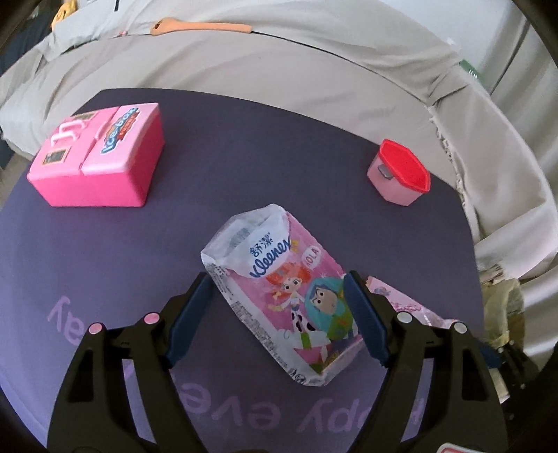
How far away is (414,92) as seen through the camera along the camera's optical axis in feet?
1.773

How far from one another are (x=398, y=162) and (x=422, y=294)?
0.143m

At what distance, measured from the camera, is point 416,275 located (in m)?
0.154

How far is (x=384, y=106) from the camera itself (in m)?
0.370

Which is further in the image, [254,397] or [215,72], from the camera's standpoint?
[215,72]

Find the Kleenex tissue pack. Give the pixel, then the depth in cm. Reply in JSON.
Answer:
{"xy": [279, 300], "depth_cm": 11.4}

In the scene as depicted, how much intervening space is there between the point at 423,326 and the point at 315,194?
12.8 centimetres

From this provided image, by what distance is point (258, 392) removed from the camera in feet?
0.299

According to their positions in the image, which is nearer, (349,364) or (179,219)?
(349,364)

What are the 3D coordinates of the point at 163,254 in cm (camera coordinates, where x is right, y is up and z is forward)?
(-7.1, -2.0, 11.9)

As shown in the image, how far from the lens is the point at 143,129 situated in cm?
11.1

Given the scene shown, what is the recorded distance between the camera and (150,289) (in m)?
0.107

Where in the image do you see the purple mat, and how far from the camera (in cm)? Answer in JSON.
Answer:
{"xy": [244, 157], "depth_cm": 17.4}

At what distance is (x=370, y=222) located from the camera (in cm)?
17.0

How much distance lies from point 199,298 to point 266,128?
0.563ft

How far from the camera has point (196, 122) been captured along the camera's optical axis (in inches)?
7.32

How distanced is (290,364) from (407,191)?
17.8cm

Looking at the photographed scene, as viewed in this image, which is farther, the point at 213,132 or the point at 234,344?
the point at 213,132

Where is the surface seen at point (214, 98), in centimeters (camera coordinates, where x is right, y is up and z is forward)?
(-7.3, 14.5, 21.2)
